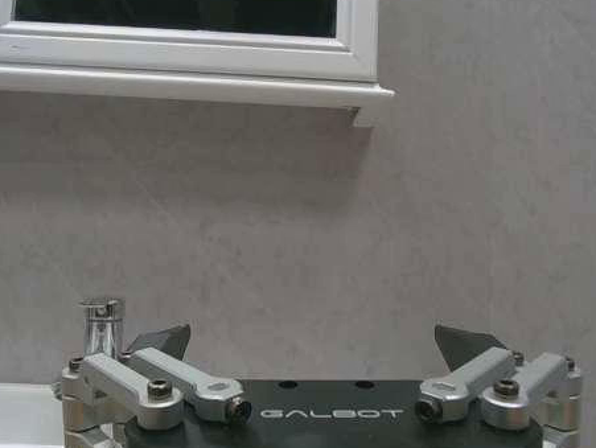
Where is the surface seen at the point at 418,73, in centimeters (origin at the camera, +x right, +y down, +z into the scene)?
(16.6, -20.9, 71.3)

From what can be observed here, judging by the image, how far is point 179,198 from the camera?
2.242 feet

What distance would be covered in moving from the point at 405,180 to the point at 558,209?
0.213 meters

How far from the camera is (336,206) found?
692mm

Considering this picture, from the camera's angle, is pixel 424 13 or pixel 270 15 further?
pixel 424 13

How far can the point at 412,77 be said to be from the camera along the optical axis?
28.05 inches

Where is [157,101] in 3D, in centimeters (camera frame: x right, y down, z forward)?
(-19.0, -16.7, 69.3)

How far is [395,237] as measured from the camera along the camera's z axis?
0.693 meters

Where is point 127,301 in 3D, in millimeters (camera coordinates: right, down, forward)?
(-222, 101, 669)

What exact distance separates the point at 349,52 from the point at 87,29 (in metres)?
0.303

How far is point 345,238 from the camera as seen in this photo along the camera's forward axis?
68.9 centimetres

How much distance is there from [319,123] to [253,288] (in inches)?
9.40

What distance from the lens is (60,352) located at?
660 mm

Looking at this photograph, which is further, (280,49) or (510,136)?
(510,136)

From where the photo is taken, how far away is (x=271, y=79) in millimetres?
592

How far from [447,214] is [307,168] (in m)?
0.198

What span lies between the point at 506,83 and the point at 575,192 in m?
0.176

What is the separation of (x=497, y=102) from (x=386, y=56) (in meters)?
0.166

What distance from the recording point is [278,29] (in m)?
0.615

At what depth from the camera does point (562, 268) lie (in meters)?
0.698

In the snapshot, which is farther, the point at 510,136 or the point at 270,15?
the point at 510,136
